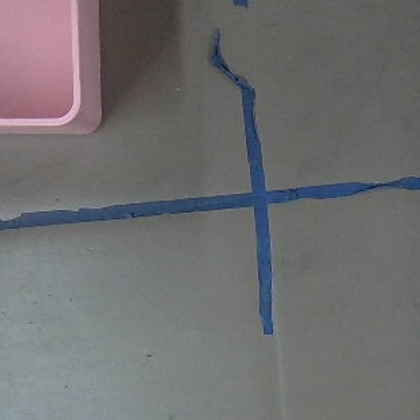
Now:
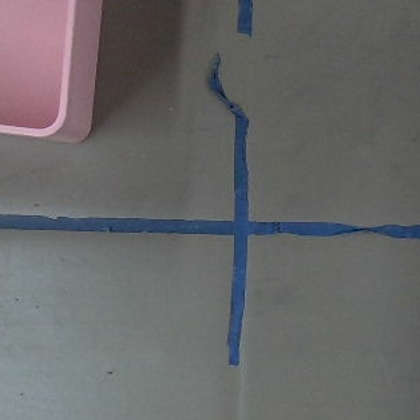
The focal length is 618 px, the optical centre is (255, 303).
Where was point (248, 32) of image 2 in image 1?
[244, 4]
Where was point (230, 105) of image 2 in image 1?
[235, 78]
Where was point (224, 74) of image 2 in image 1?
[225, 48]
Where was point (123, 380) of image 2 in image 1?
[162, 362]
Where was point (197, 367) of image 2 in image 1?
[232, 340]
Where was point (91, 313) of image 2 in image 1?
[123, 300]
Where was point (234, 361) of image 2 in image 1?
[269, 331]
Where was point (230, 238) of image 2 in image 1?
[250, 210]
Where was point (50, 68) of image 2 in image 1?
[55, 64]
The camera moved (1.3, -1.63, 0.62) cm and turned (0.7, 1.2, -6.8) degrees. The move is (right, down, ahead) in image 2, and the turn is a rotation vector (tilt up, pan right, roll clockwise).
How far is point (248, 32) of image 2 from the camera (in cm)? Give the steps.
In image 1: (244, 4)
Lens distortion: small
Corrected for the turn = (244, 4) rotated by (-0.7, -1.2, 6.8) degrees = (266, 13)
Shift in y = 13 - 32 = -19 px
Pixels from centre = 13 - 303 = -290 px
Depth = (focal length * move down - pixels from centre * move ahead) / shift = (618 * (-1.63) - (-290) * 0.62) / (-19) = (-1007.34 - (-179.8)) / (-19) = -827.54 / (-19) = 43.6 cm
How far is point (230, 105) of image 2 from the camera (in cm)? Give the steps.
In image 1: (235, 78)
Lens distortion: small
Corrected for the turn = (235, 78) rotated by (-0.7, -1.2, 6.8) degrees = (248, 85)
Shift in y = 85 - 105 = -20 px
Pixels from centre = 85 - 303 = -218 px
Depth = (focal length * move down - pixels from centre * move ahead) / shift = (618 * (-1.63) - (-218) * 0.62) / (-20) = (-1007.34 - (-135.16)) / (-20) = -872.18 / (-20) = 43.6 cm
